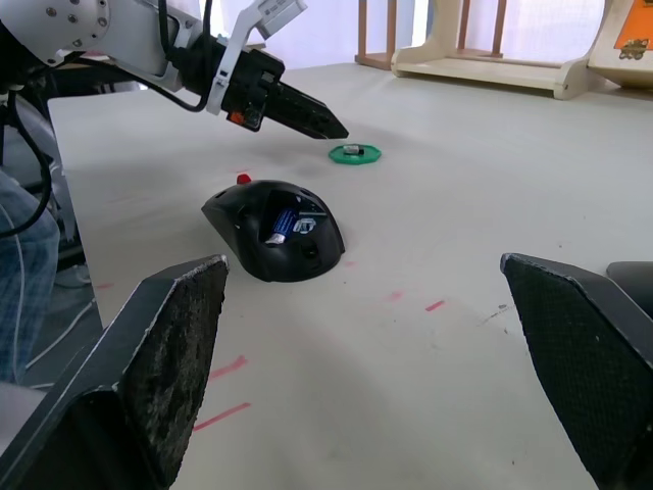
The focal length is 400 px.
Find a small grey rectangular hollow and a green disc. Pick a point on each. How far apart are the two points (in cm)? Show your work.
Small grey rectangular hollow: at (157, 357), depth ≈ 6.3 cm
Green disc: at (341, 155), depth ≈ 36.8 cm
Difference in the image plane ≈ 10.4 cm
Depth difference = 36.8 - 6.3 = 30.5 cm
Distance = √(difference in the image plane² + depth difference²) = √(10.4² + 30.5²) = 32.2 cm
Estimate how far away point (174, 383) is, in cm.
6.9
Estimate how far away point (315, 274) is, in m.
0.216
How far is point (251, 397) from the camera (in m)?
0.147
